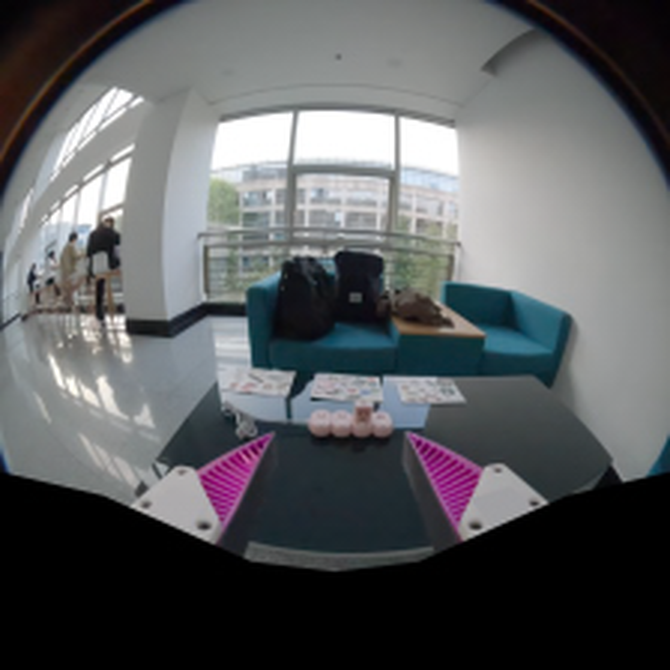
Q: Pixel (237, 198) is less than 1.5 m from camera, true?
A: No.
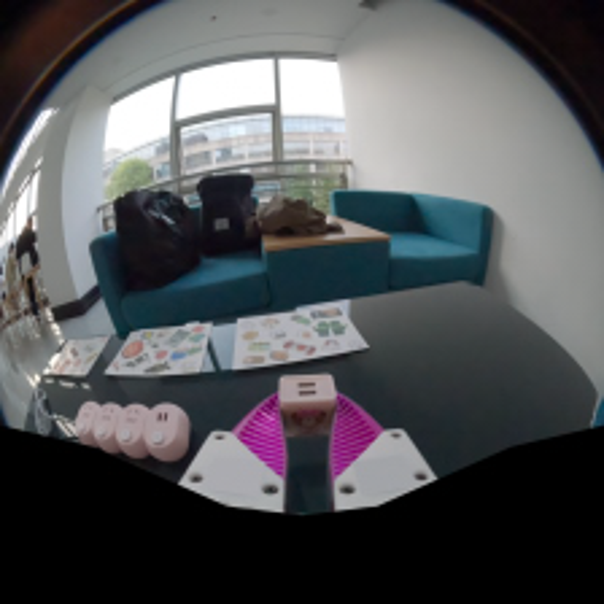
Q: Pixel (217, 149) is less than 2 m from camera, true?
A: No.
